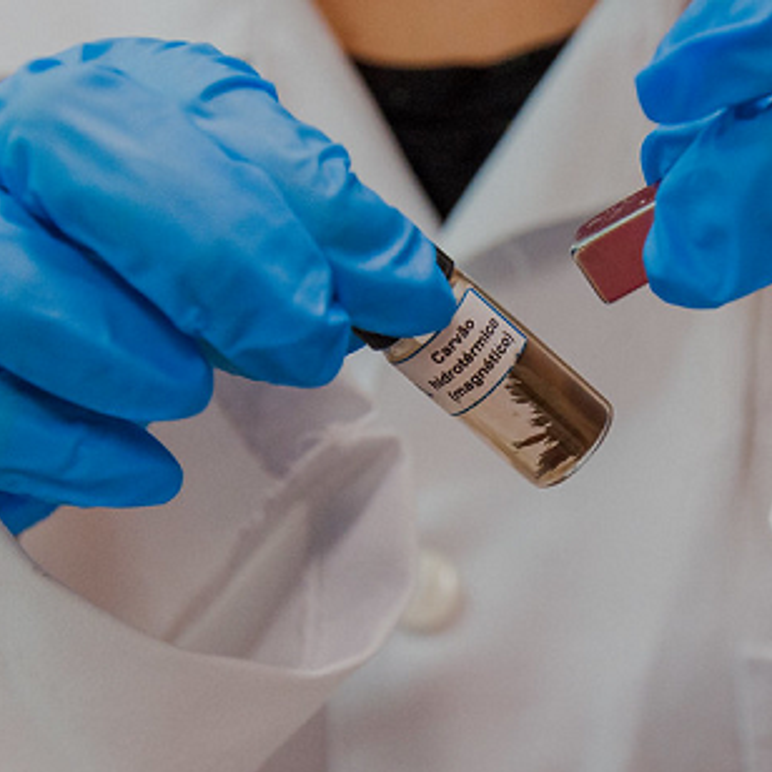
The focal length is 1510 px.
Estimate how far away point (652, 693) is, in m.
0.328
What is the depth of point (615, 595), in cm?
34.0
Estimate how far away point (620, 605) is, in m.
0.339
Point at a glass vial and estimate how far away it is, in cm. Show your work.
Position in the image: (505, 384)
Edge pixels: (359, 334), (587, 454)
Span in the image = sqrt((587 - 359)^2 + (454 - 334)^2) = 258 px
True span ≈ 4.6 cm
Distance = focal length * true span / span in the image = 1510 * 4.6 / 258 = 26.9 cm
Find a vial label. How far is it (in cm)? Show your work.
Position in the image: (467, 357)
Edge pixels: (427, 394), (505, 317)
Span in the image = sqrt((505 - 427)^2 + (394 - 317)^2) = 110 px
True span ≈ 1.9 cm
Distance = focal length * true span / span in the image = 1510 * 1.9 / 110 = 26.1 cm
